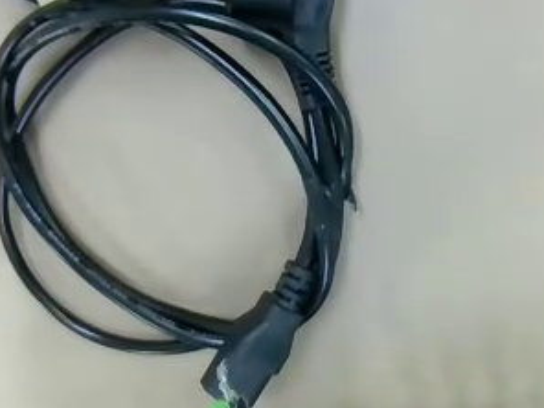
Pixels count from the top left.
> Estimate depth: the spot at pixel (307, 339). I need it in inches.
About 10.8 inches.
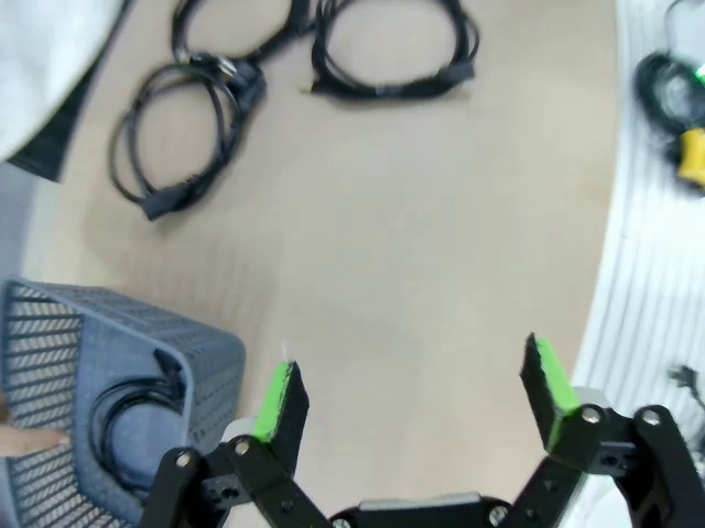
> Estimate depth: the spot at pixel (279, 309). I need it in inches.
About 14.1 inches.
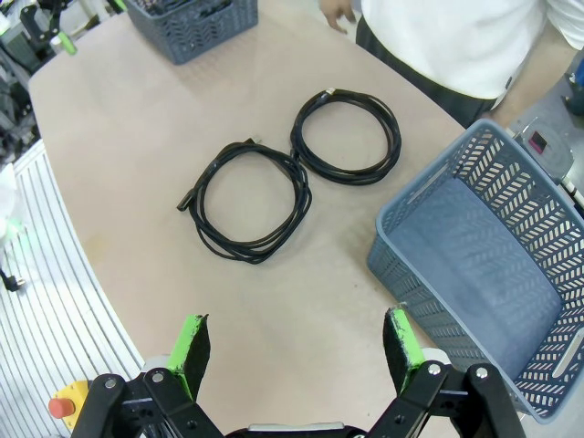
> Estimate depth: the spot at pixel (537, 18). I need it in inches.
About 13.4 inches.
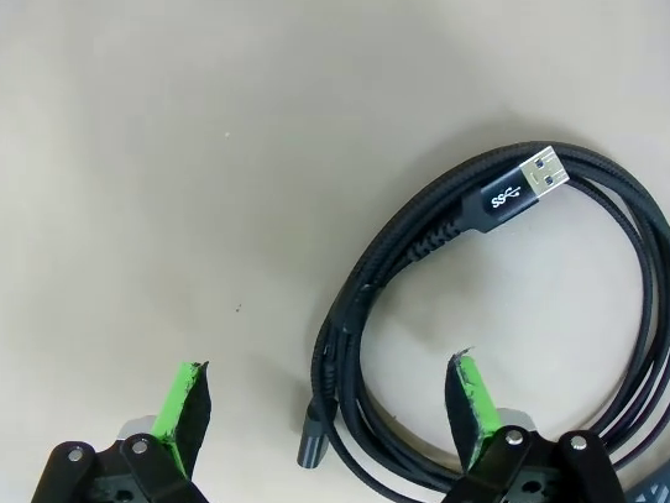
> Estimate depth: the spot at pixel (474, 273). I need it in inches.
About 6.3 inches.
